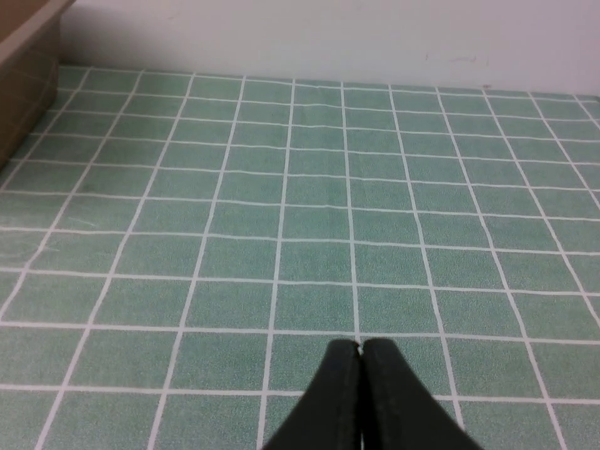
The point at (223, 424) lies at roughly 0.269 m from the camera.
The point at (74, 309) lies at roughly 0.324 m from the camera.
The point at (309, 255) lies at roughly 0.368 m from the camera.
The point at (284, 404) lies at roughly 0.278 m from the camera.
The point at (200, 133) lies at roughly 0.488 m from the camera.
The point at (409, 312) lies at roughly 0.329 m from the camera.
